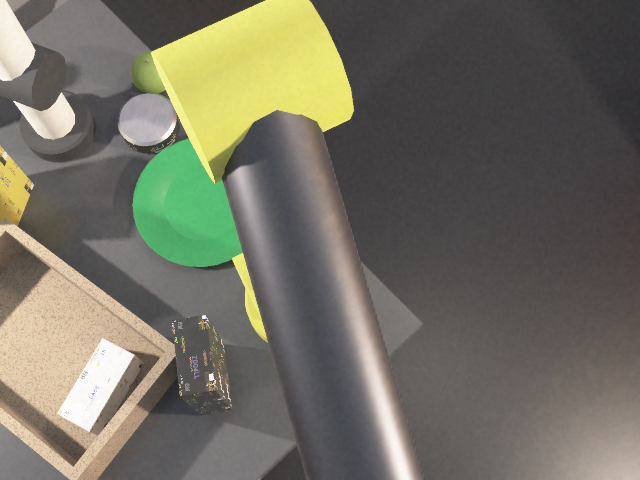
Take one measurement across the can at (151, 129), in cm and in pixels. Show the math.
Actual size ~ 8.8 cm
Edge pixels: (135, 96), (162, 150)
Size in the image = sqrt((162 - 135)**2 + (150 - 96)**2) = 60 px
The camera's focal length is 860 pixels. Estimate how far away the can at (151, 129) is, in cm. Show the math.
Distance = focal length * actual size / size in the image = 860 * 8.8 / 60 = 126.1 cm
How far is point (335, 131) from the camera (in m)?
2.266
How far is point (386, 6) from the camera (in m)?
2.388
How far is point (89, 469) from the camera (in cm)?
104.7
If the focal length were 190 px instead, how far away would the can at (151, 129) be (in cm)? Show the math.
Distance = focal length * actual size / size in the image = 190 * 8.8 / 60 = 27.9 cm
